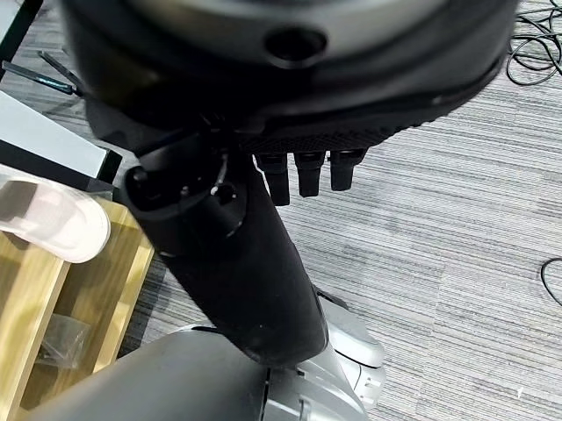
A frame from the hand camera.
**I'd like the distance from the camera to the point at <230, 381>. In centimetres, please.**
About 12.4cm.

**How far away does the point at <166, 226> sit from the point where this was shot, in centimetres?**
About 6.6cm.

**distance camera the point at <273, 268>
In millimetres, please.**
About 88mm.

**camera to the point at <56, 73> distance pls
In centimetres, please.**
About 90.9cm.

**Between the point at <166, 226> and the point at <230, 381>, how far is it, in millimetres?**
About 94mm.

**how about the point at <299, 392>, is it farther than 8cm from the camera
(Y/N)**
Y.

